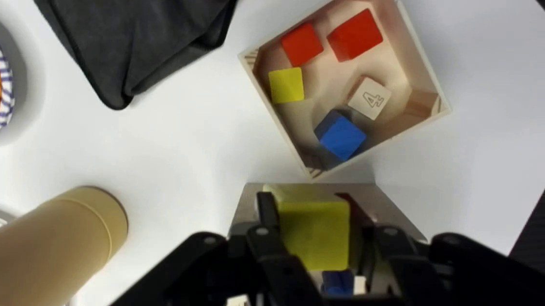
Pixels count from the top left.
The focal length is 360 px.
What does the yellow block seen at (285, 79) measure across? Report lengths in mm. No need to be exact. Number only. 30
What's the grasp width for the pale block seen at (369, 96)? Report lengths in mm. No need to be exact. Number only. 33
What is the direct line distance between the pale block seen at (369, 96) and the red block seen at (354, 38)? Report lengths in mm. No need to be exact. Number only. 61
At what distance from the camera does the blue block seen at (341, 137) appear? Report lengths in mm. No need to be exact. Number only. 308
